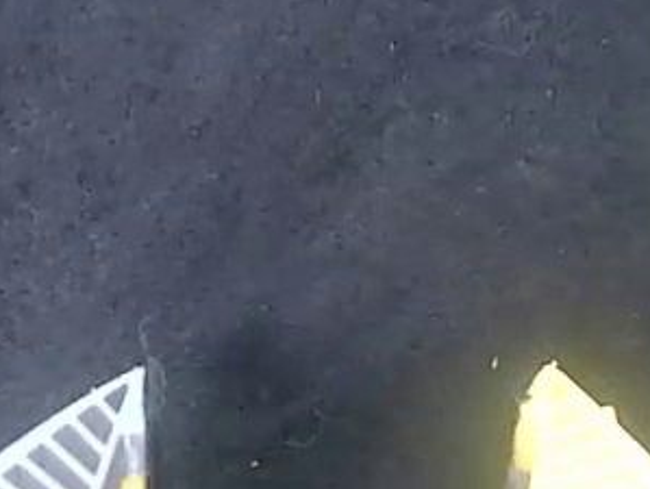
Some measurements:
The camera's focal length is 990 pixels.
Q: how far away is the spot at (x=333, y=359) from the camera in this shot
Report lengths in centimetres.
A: about 13.6 centimetres
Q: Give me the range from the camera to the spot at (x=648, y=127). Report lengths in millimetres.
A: about 139 millimetres
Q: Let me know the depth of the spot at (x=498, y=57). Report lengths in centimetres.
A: about 13.6 centimetres
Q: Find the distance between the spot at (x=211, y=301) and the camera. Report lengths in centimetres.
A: about 13.3 centimetres
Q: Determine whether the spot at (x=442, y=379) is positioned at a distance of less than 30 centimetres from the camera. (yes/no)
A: yes
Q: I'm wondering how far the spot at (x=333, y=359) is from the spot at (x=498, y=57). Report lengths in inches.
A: about 1.8 inches
